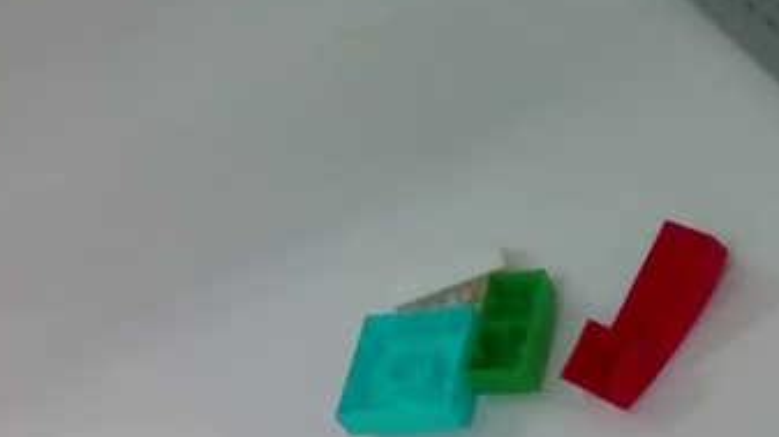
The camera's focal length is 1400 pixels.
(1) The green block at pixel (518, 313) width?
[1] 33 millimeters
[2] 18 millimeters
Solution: [2]
